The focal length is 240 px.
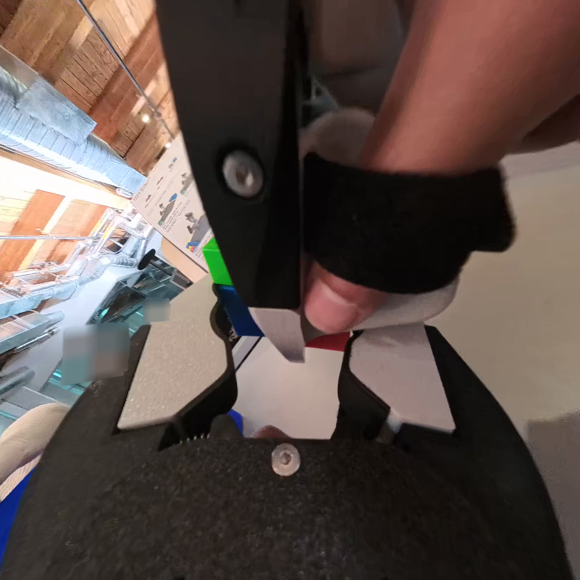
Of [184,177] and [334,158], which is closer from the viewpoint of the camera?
[334,158]

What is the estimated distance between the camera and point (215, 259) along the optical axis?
0.106 m

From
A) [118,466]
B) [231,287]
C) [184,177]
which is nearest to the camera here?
[118,466]

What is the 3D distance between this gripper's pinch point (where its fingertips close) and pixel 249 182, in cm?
10.5

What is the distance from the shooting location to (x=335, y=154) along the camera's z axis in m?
0.049

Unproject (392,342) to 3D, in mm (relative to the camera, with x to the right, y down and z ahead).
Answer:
(34, 18, 81)

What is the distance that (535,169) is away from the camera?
215mm

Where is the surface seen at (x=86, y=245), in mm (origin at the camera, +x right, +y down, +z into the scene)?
(-3747, -826, 4482)

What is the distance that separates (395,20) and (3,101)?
2.642 metres

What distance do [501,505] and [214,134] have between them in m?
0.081

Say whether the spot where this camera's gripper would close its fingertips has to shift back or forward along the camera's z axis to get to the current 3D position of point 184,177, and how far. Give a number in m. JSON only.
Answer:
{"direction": "forward", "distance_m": 0.429}

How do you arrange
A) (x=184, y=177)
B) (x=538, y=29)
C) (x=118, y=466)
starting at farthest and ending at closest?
(x=184, y=177), (x=118, y=466), (x=538, y=29)

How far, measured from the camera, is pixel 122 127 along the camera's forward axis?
11.281 ft

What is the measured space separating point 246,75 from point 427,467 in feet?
0.235

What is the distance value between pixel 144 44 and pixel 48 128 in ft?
7.632

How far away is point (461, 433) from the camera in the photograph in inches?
2.25

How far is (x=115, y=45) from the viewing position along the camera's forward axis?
2.969m

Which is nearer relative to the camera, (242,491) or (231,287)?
(242,491)

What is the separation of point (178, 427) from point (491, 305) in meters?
0.210

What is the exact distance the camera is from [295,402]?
30.8 cm

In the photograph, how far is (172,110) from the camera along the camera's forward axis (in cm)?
447.6

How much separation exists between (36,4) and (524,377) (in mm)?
3809

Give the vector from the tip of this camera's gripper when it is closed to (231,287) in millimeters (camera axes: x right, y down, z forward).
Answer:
(-26, 8, -30)

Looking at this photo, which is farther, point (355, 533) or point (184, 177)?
point (184, 177)

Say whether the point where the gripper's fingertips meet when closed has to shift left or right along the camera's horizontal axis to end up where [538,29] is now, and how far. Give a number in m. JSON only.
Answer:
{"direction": "right", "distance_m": 0.031}

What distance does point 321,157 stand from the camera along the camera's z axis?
48 mm

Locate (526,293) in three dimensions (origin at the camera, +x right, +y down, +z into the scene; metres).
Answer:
(0.158, 0.003, 0.162)
